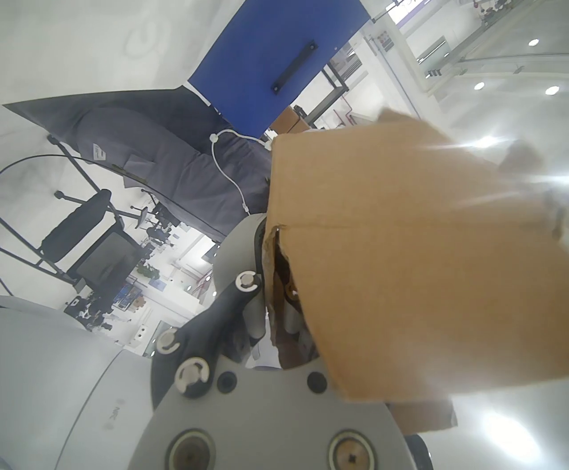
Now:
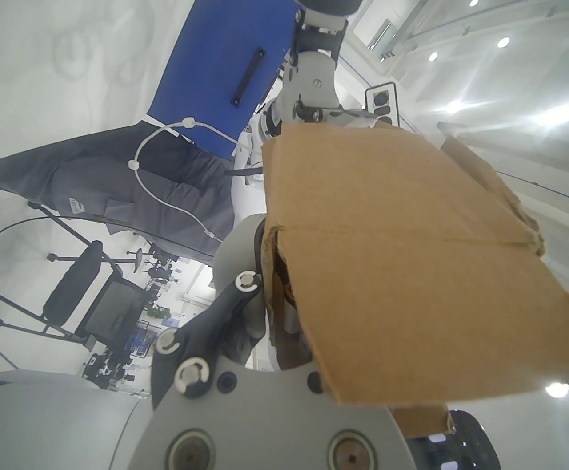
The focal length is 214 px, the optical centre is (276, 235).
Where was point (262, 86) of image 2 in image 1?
[306, 78]
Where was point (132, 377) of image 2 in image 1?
[110, 326]
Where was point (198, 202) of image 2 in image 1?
[215, 175]
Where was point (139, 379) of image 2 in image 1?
[115, 330]
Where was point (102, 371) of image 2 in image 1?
[82, 314]
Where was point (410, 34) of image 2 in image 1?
[463, 57]
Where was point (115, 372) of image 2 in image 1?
[94, 318]
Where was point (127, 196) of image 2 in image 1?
[149, 155]
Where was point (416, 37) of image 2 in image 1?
[467, 62]
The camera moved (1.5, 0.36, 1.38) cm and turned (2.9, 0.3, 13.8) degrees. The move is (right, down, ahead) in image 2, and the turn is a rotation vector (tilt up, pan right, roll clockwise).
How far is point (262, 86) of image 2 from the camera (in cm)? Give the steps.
Same point in image 1: (306, 78)
Lens distortion: small
Corrected for the turn = (306, 78) rotated by (-2.9, -0.3, -13.8) degrees = (268, 92)
Disparity in x = 268 - 262 = 6 px, too small to triangulate
Estimated depth ≈ 52.6 cm
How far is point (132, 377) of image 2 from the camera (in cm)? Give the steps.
Same point in image 1: (110, 326)
Lens distortion: too large to triangulate
Estimated depth ≈ 490.6 cm
